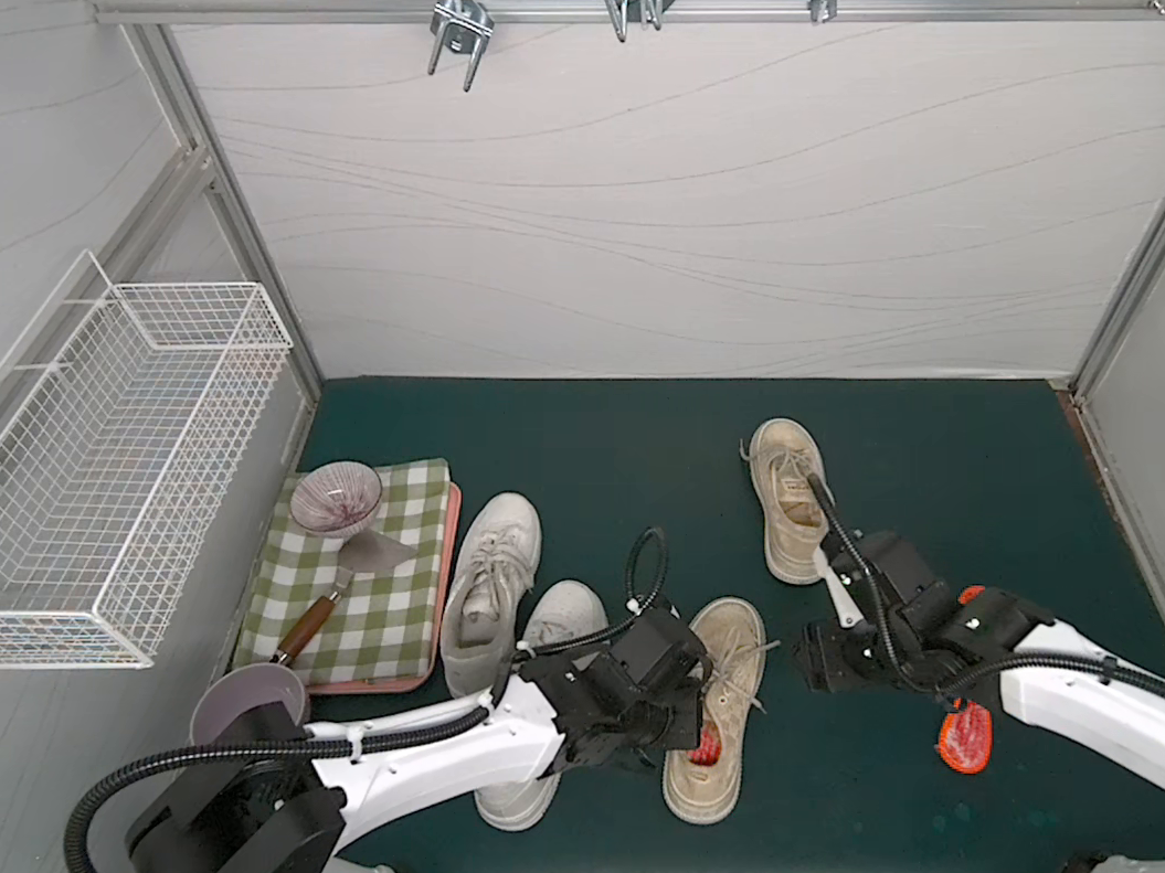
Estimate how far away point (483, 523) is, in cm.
102.8
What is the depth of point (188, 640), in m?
0.934
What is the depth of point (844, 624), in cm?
75.0
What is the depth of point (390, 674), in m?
0.926
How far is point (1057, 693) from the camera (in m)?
0.534
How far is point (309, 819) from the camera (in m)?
0.426
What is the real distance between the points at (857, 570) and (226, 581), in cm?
81.0
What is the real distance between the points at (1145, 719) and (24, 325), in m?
0.889
